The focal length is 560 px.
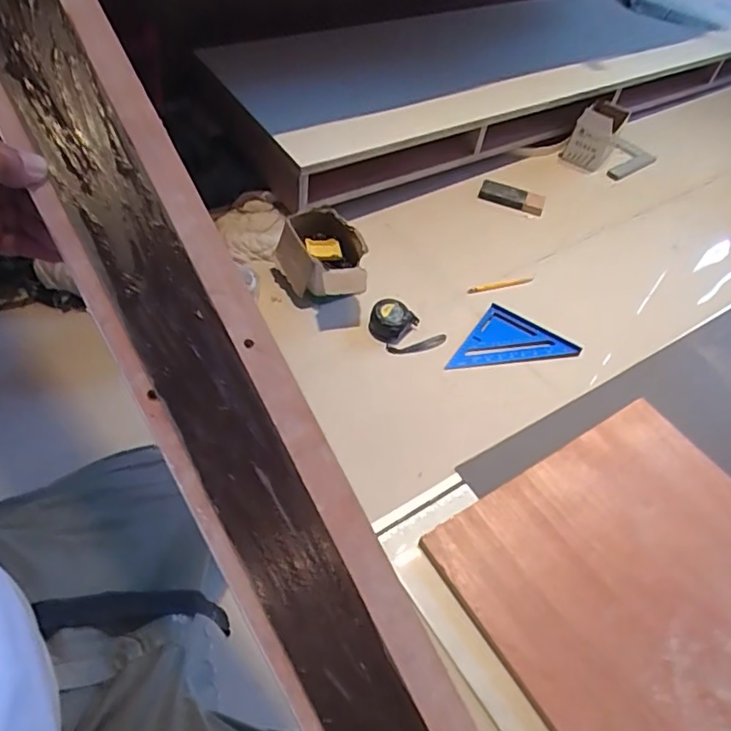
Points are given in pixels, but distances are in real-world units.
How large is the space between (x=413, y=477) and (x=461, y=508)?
8.3 centimetres

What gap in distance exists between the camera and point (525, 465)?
847 mm

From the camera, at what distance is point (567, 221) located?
1.187 meters

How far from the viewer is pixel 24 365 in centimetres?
94.7

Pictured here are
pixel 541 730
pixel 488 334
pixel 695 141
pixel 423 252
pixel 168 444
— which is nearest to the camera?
pixel 168 444

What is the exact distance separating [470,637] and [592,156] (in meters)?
1.058

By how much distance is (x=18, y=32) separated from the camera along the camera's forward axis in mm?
390

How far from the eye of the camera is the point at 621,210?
46.75 inches

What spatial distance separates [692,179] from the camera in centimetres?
123.8

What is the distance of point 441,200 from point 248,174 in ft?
1.447

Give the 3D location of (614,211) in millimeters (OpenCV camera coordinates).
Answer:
(529, -327, 1192)

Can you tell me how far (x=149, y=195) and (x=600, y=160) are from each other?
1158 mm

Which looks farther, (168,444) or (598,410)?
(598,410)

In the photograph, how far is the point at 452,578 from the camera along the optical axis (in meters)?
0.740

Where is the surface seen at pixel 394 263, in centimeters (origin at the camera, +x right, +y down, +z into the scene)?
(5.8, -20.0, 110.2)

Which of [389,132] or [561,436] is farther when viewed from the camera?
[389,132]

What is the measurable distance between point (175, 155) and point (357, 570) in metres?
0.331

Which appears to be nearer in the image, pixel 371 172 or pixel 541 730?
pixel 541 730

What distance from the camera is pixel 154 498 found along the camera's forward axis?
1.915 ft

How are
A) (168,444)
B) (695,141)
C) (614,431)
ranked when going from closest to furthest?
(168,444) < (614,431) < (695,141)

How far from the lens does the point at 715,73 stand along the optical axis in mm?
1316

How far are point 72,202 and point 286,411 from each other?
0.669 feet

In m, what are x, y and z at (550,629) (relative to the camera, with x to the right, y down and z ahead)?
(0.233, 0.333, 0.707)
